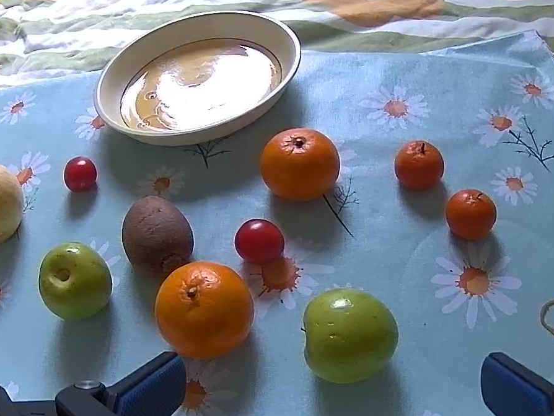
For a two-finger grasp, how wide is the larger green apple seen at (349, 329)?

0.051 metres

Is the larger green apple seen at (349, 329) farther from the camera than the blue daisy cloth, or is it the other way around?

the blue daisy cloth

